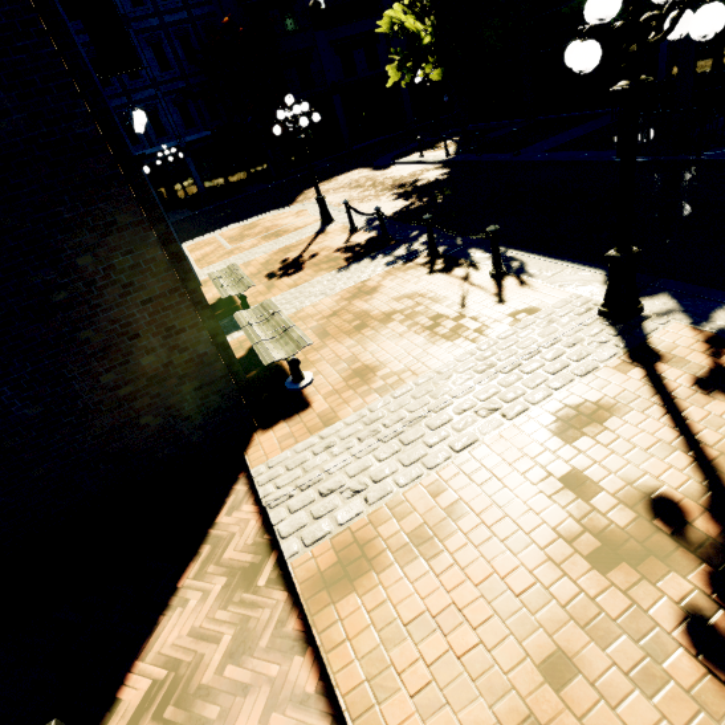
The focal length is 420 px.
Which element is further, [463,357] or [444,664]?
[463,357]

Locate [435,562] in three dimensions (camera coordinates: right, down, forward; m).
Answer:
(0.59, 1.61, 3.44)

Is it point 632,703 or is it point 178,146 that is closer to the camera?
point 632,703

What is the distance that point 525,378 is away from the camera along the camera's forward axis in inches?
194

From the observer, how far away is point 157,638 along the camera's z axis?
12.1ft

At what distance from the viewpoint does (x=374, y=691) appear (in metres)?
2.85

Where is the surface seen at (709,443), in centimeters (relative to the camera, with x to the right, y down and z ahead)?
(299, 69, 365)

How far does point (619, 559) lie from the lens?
309 cm

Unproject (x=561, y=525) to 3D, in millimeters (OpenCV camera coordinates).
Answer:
(1591, 1299, 3414)

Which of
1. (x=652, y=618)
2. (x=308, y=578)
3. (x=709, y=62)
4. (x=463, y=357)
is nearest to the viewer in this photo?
(x=652, y=618)

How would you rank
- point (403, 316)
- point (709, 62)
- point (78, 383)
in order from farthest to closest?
point (709, 62) > point (403, 316) > point (78, 383)

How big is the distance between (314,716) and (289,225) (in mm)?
14304

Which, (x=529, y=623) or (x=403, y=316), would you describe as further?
(x=403, y=316)

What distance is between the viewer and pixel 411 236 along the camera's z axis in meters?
10.3

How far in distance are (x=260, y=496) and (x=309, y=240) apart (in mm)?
9600

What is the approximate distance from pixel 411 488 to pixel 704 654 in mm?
2268

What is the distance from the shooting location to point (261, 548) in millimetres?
4166

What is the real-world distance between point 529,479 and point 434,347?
8.41ft

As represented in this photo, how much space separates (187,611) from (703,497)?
438cm

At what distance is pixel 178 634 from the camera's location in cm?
367

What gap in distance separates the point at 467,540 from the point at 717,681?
64.0 inches

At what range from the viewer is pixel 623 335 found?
5085 millimetres

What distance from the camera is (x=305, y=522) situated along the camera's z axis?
4.09 m
